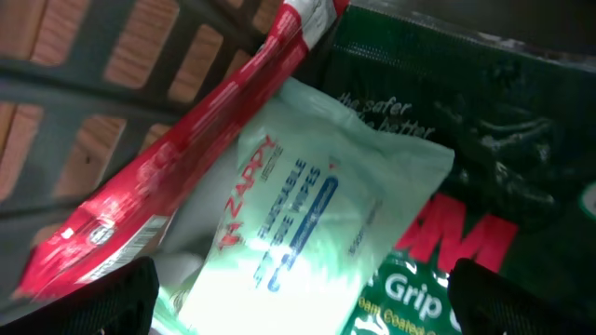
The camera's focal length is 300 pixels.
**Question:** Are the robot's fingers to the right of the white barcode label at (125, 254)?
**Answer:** Yes

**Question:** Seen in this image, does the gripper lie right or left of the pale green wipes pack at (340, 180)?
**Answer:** Left

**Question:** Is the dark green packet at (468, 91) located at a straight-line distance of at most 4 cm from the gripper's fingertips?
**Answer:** No

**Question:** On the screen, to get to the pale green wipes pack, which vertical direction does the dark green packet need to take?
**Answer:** Down

